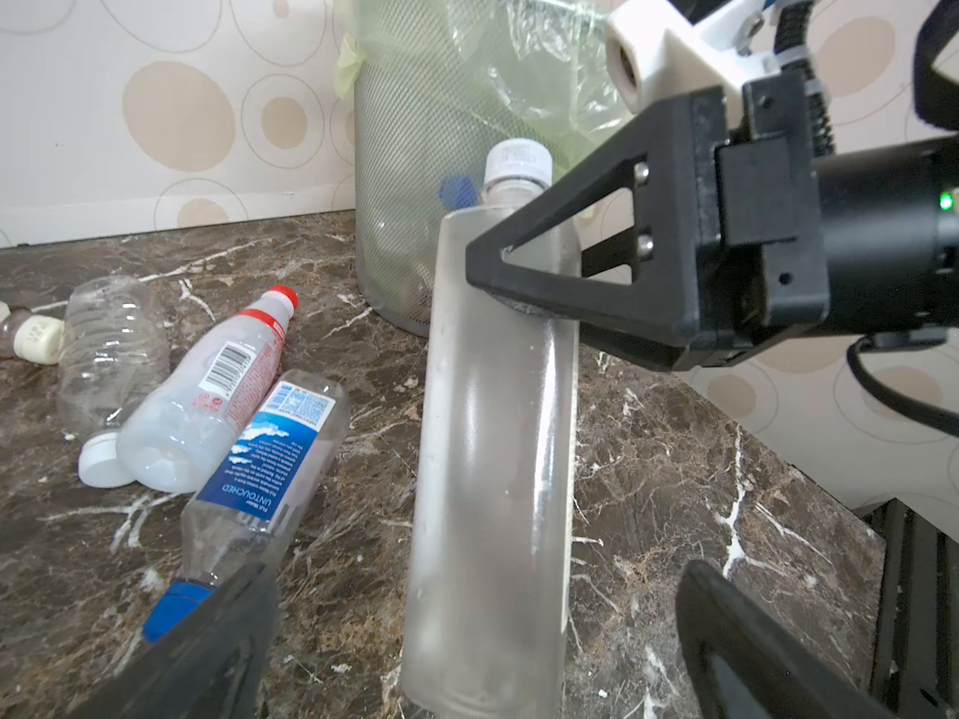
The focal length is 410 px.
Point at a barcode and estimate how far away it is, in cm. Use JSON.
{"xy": [234, 360], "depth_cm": 28.5}
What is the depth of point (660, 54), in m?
0.151
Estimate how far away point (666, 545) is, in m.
0.333
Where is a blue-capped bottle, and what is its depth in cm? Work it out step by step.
Position in the image: (243, 516)
Edge pixels: (199, 490), (292, 537)
Span in pixels = √((292 - 199)² + (537 - 490)²) = 104 px
True span ≈ 5.5 cm
Depth = focal length · true span / span in pixels = 410 · 5.5 / 104 = 21.7 cm
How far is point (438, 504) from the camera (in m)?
0.150
